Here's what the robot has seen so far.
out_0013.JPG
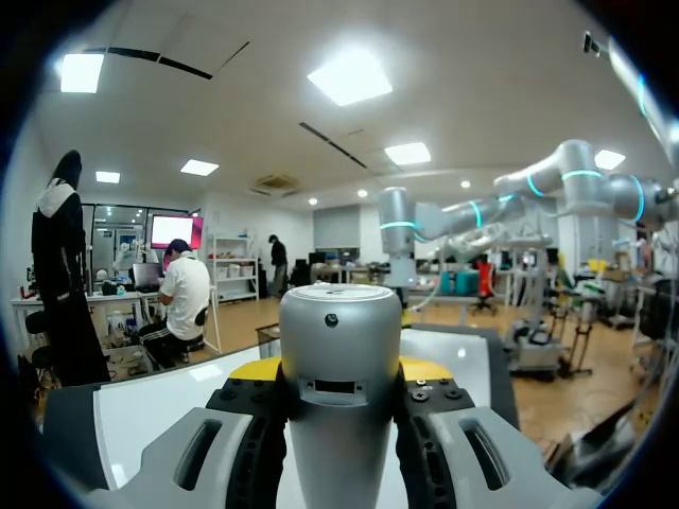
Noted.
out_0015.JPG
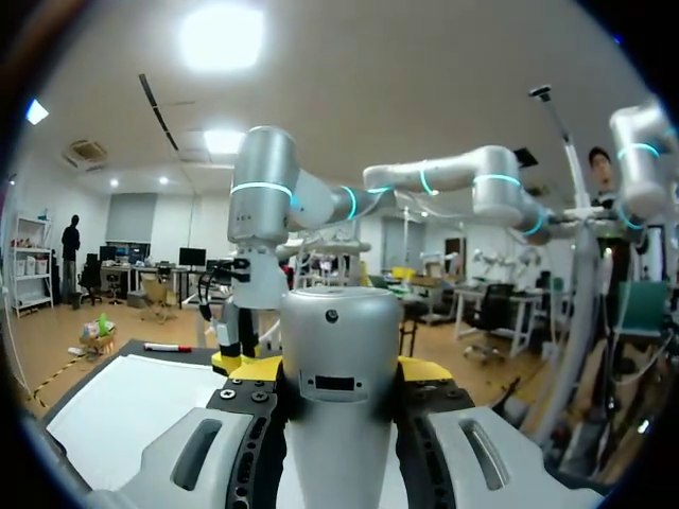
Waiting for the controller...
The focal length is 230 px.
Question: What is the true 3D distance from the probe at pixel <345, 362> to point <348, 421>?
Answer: About 0.03m

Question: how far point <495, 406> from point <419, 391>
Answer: About 1.00m

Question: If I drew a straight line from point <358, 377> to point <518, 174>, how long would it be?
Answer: About 0.59m

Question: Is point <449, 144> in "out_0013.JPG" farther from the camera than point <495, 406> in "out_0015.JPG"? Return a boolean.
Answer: True

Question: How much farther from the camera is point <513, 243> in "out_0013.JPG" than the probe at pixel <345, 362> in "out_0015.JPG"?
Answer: 1.38m

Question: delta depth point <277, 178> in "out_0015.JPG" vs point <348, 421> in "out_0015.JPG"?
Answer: About 0.23m

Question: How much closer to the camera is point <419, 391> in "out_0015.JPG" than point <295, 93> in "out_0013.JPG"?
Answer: 1.66m

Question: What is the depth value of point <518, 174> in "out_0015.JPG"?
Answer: About 0.40m

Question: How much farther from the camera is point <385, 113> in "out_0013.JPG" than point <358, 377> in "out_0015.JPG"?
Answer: 2.06m

